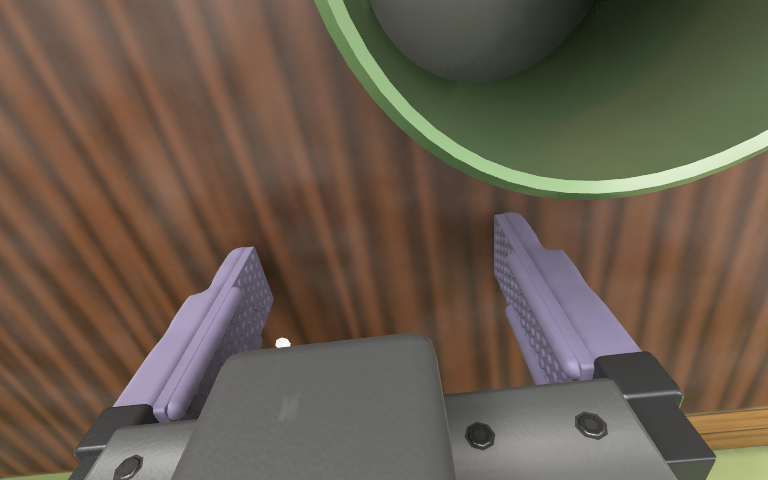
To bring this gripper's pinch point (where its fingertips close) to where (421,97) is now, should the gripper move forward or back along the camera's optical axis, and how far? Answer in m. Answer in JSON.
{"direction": "back", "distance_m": 0.091}

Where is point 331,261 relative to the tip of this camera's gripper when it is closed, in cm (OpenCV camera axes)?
(-2.0, 0.1, 1.0)

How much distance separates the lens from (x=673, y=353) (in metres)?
0.198

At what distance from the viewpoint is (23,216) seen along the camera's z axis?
6.12 inches

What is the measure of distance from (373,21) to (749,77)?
0.232ft

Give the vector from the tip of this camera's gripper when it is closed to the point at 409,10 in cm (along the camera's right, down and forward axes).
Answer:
(1.1, -7.7, -4.3)

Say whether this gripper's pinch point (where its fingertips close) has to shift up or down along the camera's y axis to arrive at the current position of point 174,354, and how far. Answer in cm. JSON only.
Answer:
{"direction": "down", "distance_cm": 2.3}

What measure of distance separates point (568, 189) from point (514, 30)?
8.6cm

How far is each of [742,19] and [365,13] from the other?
6.7 cm

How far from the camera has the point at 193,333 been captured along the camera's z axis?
0.111 m

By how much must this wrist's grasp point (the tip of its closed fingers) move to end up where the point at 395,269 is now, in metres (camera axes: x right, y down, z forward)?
(0.008, 0.005, 0.012)

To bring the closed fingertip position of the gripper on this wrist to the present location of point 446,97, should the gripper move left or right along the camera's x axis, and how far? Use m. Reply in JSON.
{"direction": "right", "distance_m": 0.018}

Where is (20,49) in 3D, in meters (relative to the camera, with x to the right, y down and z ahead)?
(-0.119, -0.062, 0.125)

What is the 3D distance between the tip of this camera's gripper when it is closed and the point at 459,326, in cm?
6.0

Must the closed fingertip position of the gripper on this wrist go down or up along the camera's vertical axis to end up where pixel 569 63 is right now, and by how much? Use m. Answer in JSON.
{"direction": "up", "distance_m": 0.057}

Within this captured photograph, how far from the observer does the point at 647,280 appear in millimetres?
174

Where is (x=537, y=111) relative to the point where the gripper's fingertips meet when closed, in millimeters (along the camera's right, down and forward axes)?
(39, -38, -69)

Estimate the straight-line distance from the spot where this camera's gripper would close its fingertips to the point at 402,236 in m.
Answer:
0.015

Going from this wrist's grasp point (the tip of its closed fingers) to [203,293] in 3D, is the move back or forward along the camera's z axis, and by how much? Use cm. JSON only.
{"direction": "back", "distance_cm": 3.0}

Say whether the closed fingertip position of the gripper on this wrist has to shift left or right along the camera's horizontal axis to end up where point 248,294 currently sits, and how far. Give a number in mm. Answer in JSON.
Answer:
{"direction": "left", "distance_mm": 48}
